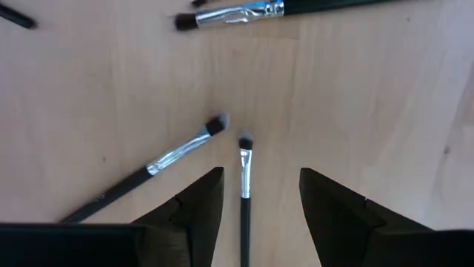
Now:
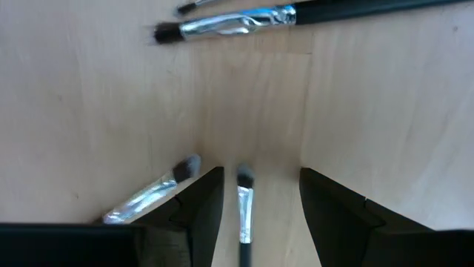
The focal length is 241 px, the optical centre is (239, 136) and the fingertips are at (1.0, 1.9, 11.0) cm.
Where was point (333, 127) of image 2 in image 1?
[315, 100]
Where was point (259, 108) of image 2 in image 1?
[257, 82]
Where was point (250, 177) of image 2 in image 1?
[250, 139]
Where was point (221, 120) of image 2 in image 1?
[227, 93]
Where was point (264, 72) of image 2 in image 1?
[260, 53]
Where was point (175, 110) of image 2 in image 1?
[189, 85]
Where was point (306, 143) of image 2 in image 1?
[294, 112]
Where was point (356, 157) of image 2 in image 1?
[333, 126]
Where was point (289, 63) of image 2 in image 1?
[280, 46]
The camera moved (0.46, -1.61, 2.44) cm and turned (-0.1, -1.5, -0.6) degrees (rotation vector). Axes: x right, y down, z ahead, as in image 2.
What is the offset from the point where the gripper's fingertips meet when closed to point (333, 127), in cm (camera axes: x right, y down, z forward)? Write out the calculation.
Same point in image 1: (315, 100)
Lens distortion: small
With the camera's turn undone = (315, 100) rotated by (0.1, 1.5, 0.6) degrees = (322, 100)
Parallax in y = 100 - 127 = -27 px
Pixels from centre = 100 - 136 = -36 px
Depth = (focal length * move down - pixels from centre * move ahead) / parallax = (241 * (-1.61) - (-36) * 2.44) / (-27) = (-388.01 - (-87.84)) / (-27) = -300.17 / (-27) = 11.1 cm
Right of the camera = (x - centre x) * depth / focal length = (333 - 239) * 11.1 / 241 = 4.3 cm
Down from the camera = (y - centre y) * depth / focal length = (127 - 136) * 11.1 / 241 = -0.4 cm
Offset = (right, down, depth) - fingertips = (4.3, -0.4, 11.1) - (1.0, 1.9, 11.0) = (3.3, -2.3, 0.1) cm
Would closing now pinch that exact spot? no
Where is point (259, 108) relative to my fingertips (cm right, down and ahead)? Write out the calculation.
Same point in image 1: (257, 82)
Lens distortion: small
With the camera's turn undone = (257, 82) rotated by (0.1, 1.5, 0.6) degrees = (264, 82)
Parallax in y = 82 - 108 = -26 px
Pixels from centre = 82 - 136 = -54 px
Depth = (focal length * move down - pixels from centre * move ahead) / parallax = (241 * (-1.61) - (-54) * 2.44) / (-26) = (-388.01 - (-131.76)) / (-26) = -256.25 / (-26) = 9.9 cm
Right of the camera = (x - centre x) * depth / focal length = (259 - 239) * 9.9 / 241 = 0.8 cm
Down from the camera = (y - centre y) * depth / focal length = (108 - 136) * 9.9 / 241 = -1.2 cm
Offset = (right, down, depth) - fingertips = (0.8, -1.2, 9.9) - (1.0, 1.9, 11.0) = (-0.2, -3.1, -1.1) cm
Would closing now pinch that exact spot? no
